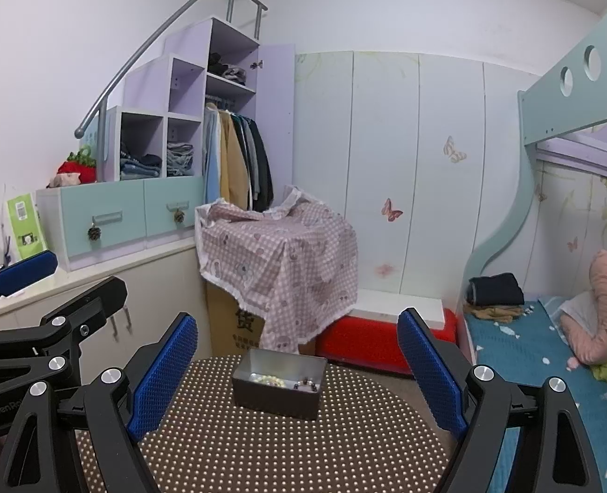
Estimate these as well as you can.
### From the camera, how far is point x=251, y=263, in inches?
44.1 inches

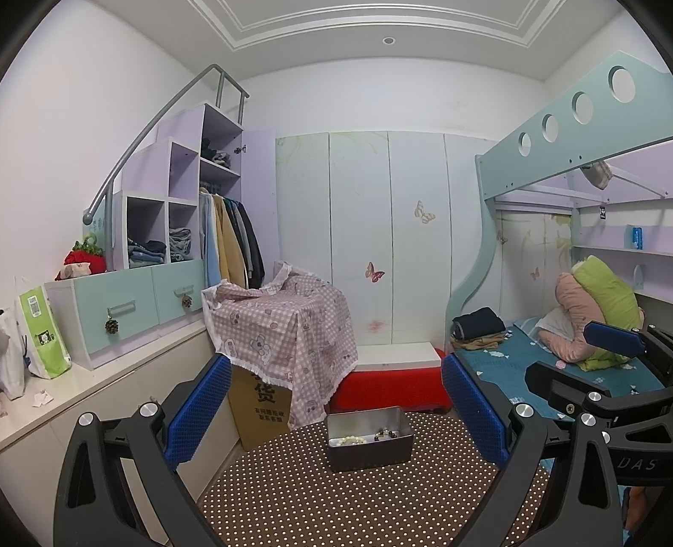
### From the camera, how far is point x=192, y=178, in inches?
46.1 inches

